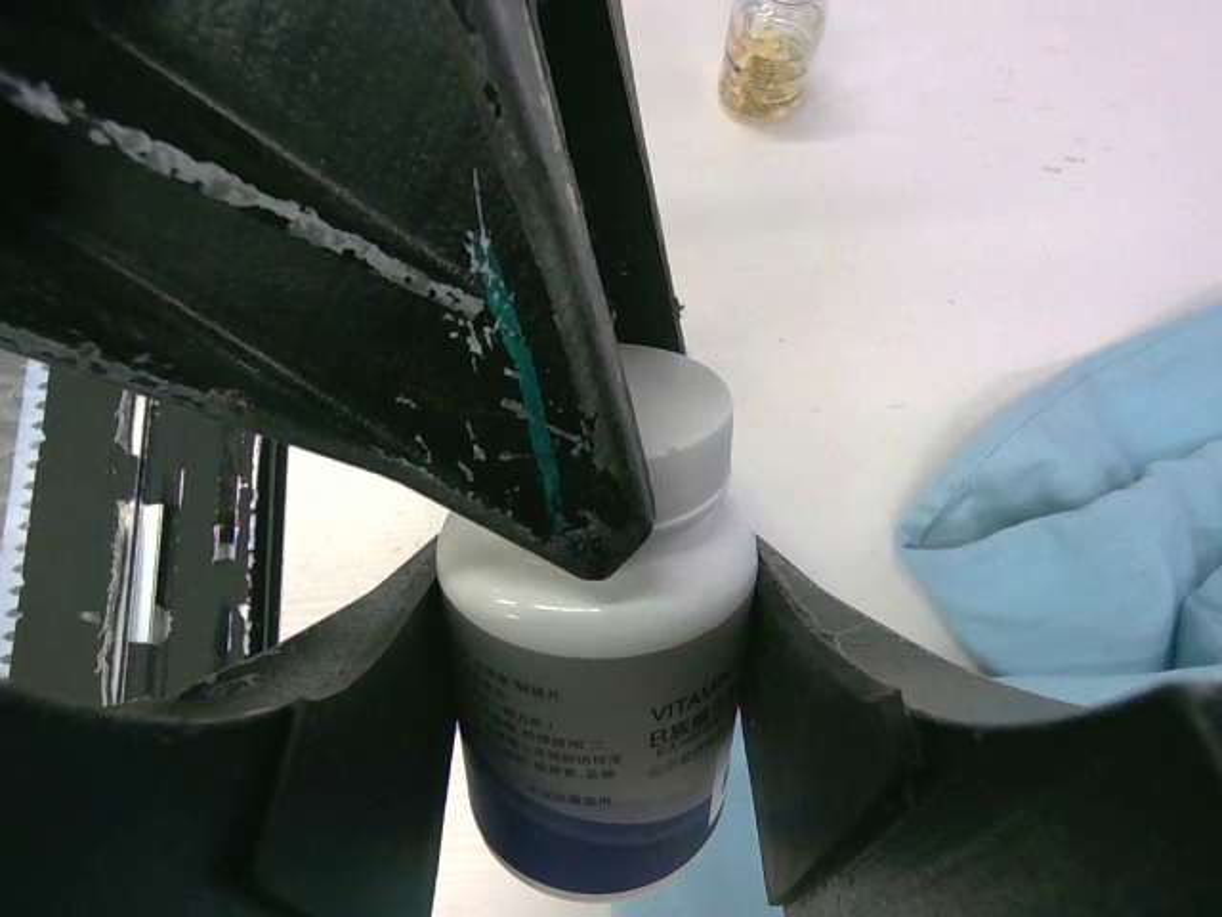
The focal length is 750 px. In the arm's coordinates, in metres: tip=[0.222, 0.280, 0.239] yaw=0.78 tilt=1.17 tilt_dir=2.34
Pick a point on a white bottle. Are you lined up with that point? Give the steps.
White bottle: pixel (596, 686)
Spot straight below the gripper: (601, 545)
Offset right in the image ≈ -0.002 m
Offset up in the image ≈ -0.026 m
Image right, in the arm's axes = (cos(yaw), sin(yaw)) = (cos(0.78), sin(0.78)) = (0.711, 0.703)
Image up, in the arm's axes = (-sin(yaw), cos(yaw)) = (-0.703, 0.711)
Move = offset right * image right + offset up * image up = -0.002 * (0.711, 0.703) + (-0.026) * (-0.703, 0.711) = (0.017, -0.020) m
New position = tip + move = (0.222, 0.280) + (0.017, -0.020) = (0.239, 0.260) m
Distance to move = sqrt(0.017^2 + (-0.020)^2) = 0.026 m
Lined up (within 0.02 m)? 0.026 >= 0.02, so no
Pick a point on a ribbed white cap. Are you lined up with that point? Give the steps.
Ribbed white cap: pixel (680, 400)
Spot straight below the gripper: (601, 545)
Offset right in the image ≈ 0.009 m
Offset up in the image ≈ 0.011 m
Image right, in the arm's axes = (cos(yaw), sin(yaw)) = (cos(0.78), sin(0.78)) = (0.711, 0.703)
Image up, in the arm's axes = (-sin(yaw), cos(yaw)) = (-0.703, 0.711)
Move = offset right * image right + offset up * image up = 0.009 * (0.711, 0.703) + 0.011 * (-0.703, 0.711) = (-0.001, 0.014) m
New position = tip + move = (0.222, 0.280) + (-0.001, 0.014) = (0.221, 0.294) m
Distance to move = sqrt((-0.001)^2 + 0.014^2) = 0.014 m
Lined up (within 0.02 m)? 0.014 < 0.02, so yes
